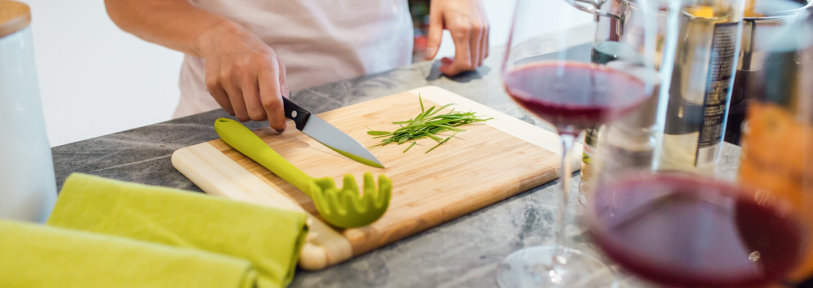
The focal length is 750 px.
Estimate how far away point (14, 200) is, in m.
0.677
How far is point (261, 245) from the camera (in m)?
0.660
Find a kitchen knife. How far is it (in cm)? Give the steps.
Location: (328, 134)
Edge pixels: (282, 103), (383, 167)
Span in the image = sqrt((383 - 282)**2 + (167 - 103)**2) = 120 px
Physical span ~ 14.1 cm
Depth = focal length * physical span / span in the image = 750 * 14.1 / 120 = 88.1 cm
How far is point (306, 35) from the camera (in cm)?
129.5
